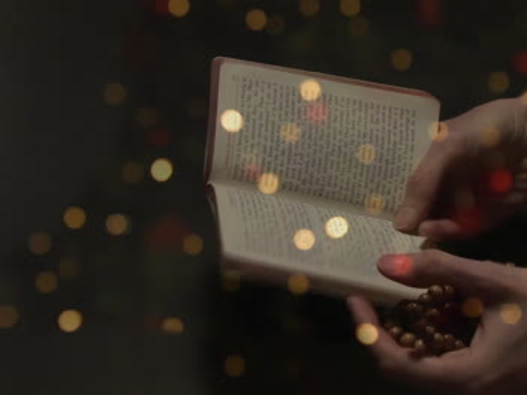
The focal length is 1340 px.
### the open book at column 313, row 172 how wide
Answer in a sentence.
Side to side, the width of the open book at column 313, row 172 is about 15.2 cm.

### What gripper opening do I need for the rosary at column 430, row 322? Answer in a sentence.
The rosary at column 430, row 322 is roughly 5.1 cm across.

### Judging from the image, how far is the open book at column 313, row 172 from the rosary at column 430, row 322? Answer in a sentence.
As the crow flies, the open book at column 313, row 172 to the rosary at column 430, row 322 is 12.9 cm.

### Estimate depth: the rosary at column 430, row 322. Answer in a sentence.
The rosary at column 430, row 322 lies at roughly 74.0 cm from the camera.

